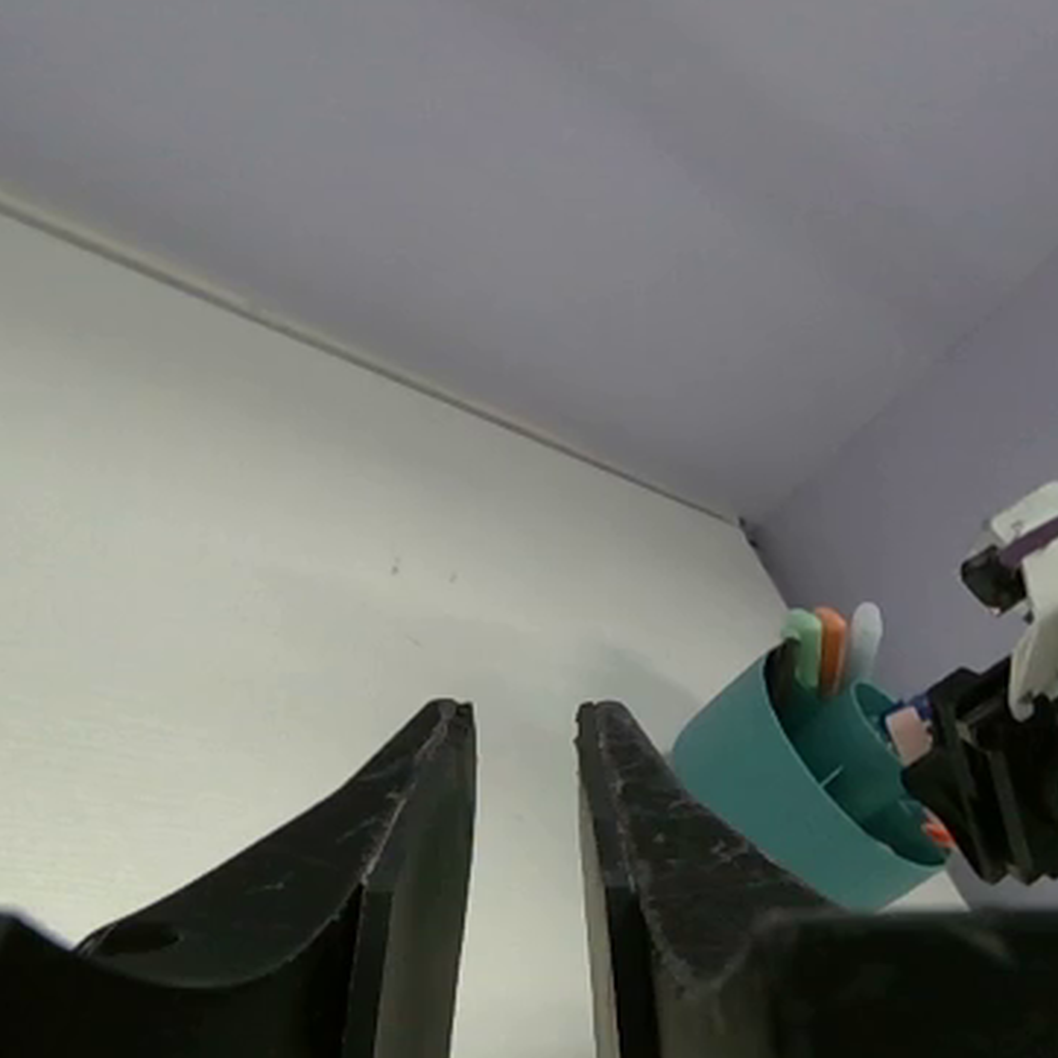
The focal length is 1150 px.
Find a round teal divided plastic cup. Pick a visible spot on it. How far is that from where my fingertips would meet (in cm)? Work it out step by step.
Where the fingertips would meet: pixel (521, 720), depth: about 14.9 cm
Round teal divided plastic cup: pixel (866, 854), depth: about 56.3 cm
Ahead = object depth - fingertip depth = 56.3 - 14.9 = 41.4 cm
Right of the fingertips: about 15.4 cm
Down from the fingertips: about 11.2 cm
Straight-line distance = sqrt(ahead^2 + right^2 + down^2) = sqrt(41.4^2 + 15.4^2 + 11.2^2) = 45.6 cm
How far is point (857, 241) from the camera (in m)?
0.870
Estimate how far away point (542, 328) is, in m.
0.827
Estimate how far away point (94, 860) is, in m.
0.376
